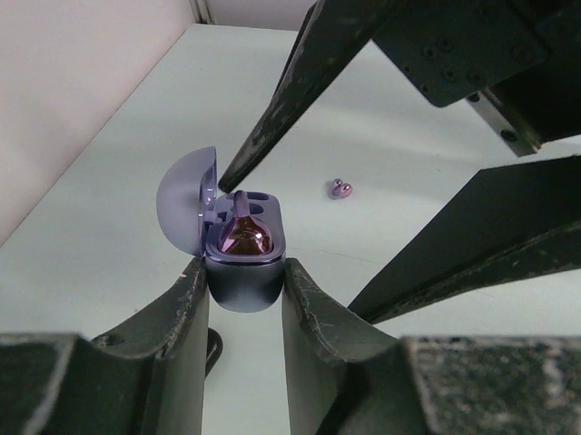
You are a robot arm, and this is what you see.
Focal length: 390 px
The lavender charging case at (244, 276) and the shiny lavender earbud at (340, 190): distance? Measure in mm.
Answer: Straight line: 391 millimetres.
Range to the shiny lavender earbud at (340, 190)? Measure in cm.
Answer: Roughly 49.4 centimetres from the viewpoint.
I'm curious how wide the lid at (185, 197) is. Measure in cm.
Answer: Around 1.9 centimetres, I'd say.
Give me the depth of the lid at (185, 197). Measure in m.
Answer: It's roughly 0.126 metres from the lens.
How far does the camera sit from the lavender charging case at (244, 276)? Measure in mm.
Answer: Close to 124 millimetres.
